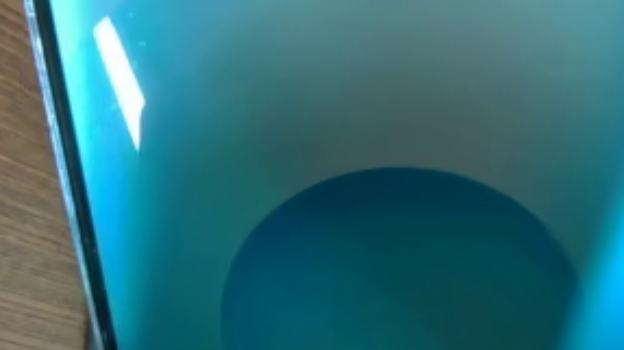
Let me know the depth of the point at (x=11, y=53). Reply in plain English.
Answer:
Its depth is about 117 mm.
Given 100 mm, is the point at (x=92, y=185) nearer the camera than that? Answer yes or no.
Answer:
Yes.
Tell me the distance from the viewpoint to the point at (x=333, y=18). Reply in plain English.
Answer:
Roughly 64 mm.
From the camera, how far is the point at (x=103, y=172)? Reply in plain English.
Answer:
Its depth is about 74 mm.
